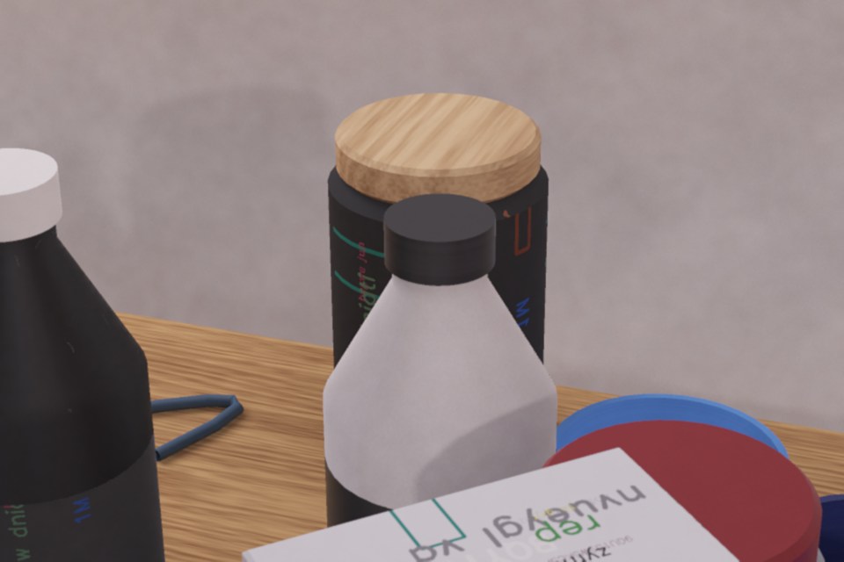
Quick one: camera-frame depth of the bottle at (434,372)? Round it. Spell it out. forty-eight centimetres
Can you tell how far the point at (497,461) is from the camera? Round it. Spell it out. forty-nine centimetres
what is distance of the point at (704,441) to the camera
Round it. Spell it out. forty-four centimetres
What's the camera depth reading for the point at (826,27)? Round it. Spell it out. eighty-six centimetres
